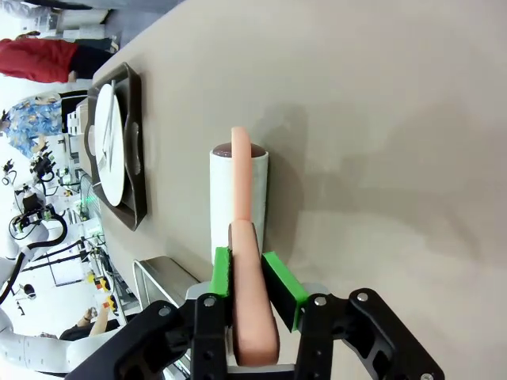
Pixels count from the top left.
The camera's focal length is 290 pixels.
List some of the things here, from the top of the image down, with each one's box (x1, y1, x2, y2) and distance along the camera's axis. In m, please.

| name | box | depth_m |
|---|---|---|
| dark brown tray | [85, 63, 147, 230] | 0.519 |
| silver fork | [97, 80, 116, 171] | 0.548 |
| white plate | [94, 84, 125, 207] | 0.574 |
| white cylindrical container | [210, 143, 269, 264] | 0.197 |
| metal rectangular container | [133, 256, 199, 380] | 0.351 |

